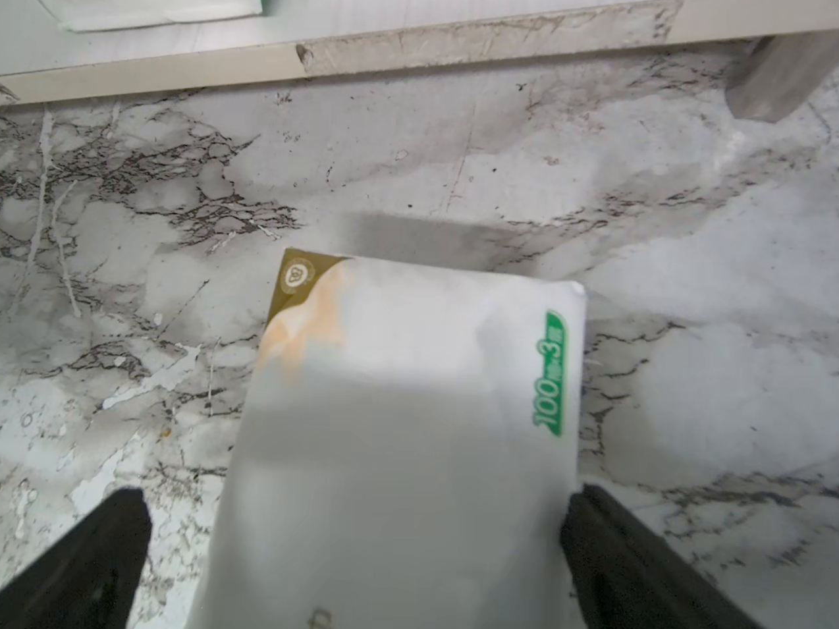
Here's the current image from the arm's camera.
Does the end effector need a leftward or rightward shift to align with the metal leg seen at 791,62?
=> For alignment with the metal leg seen at 791,62, the direction of travel is right.
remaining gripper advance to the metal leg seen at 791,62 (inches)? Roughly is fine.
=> The metal leg seen at 791,62 lies ahead of the gripper tips, along the gripper axis, by 4 inches.
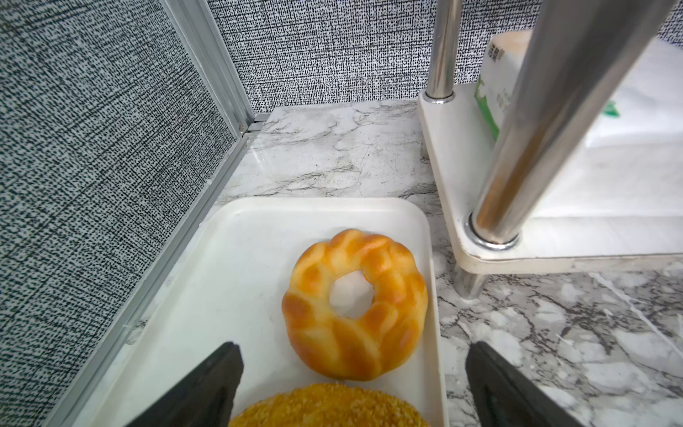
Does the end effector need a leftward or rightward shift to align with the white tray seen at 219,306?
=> For alignment with the white tray seen at 219,306, the direction of travel is left.
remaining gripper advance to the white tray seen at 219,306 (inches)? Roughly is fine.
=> The white tray seen at 219,306 lies ahead of the gripper tips, along the gripper axis, by 3 inches.
